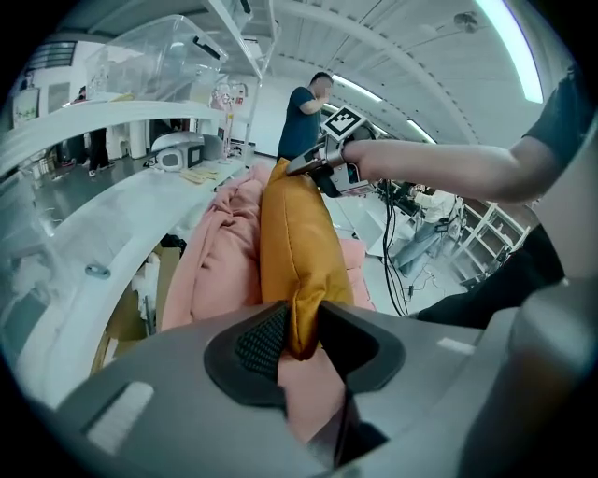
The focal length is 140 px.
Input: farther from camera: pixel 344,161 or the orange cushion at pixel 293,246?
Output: pixel 344,161
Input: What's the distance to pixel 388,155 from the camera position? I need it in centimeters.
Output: about 18.0 cm
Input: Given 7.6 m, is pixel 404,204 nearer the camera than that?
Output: yes
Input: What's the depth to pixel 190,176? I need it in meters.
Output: about 0.687 m
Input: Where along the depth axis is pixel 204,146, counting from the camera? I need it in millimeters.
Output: about 865 mm
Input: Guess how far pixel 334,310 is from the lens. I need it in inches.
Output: about 3.3 in
